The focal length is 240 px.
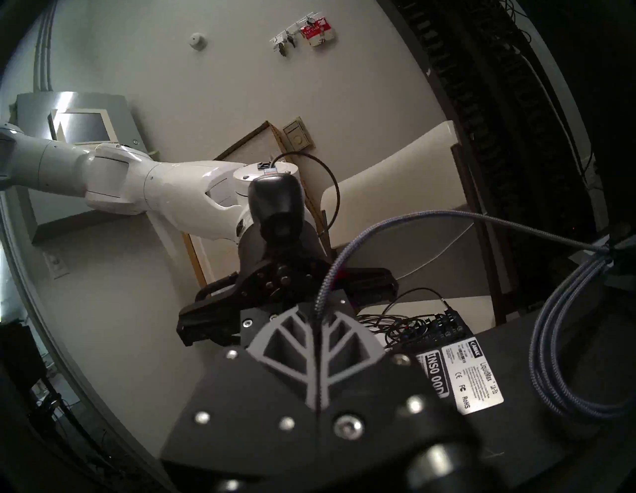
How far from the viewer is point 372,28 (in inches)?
31.41

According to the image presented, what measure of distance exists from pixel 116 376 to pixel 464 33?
1.736 metres

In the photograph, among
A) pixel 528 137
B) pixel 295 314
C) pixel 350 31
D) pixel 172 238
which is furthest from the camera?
pixel 172 238

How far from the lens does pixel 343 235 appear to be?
0.817m

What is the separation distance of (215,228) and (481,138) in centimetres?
87.3

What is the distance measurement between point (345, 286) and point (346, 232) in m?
0.654

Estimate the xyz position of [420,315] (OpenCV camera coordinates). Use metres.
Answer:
(0.267, 0.189, 0.588)

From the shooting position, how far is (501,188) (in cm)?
74.3

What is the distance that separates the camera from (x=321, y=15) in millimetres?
824

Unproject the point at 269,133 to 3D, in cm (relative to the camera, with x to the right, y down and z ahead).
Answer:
(-17.7, -42.5, 93.3)

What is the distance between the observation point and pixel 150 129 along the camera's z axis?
116.6cm

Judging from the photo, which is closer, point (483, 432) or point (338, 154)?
point (483, 432)

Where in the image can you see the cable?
(337, 261)

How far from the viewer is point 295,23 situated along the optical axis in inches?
33.41

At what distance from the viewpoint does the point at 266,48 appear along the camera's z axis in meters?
0.916

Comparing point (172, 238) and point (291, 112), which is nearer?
point (291, 112)

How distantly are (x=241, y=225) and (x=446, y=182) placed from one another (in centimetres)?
52.1

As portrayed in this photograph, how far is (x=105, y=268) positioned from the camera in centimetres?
93.1
